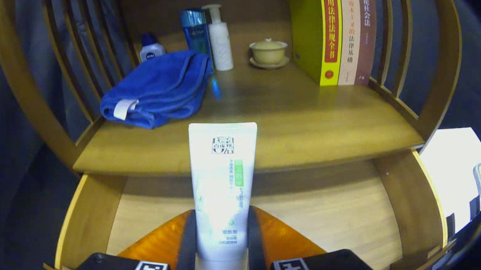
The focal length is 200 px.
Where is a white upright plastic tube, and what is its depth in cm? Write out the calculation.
Pixel: (221, 186)
Endpoints: (194, 205), (250, 205)
Apparent span = 250 - 194 = 56 px
Actual span ≈ 3.6 cm
Depth = focal length × actual span / apparent span = 200 × 3.6 / 56 = 12.9 cm
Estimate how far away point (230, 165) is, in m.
0.122
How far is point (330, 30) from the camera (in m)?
0.254
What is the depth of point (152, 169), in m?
0.232
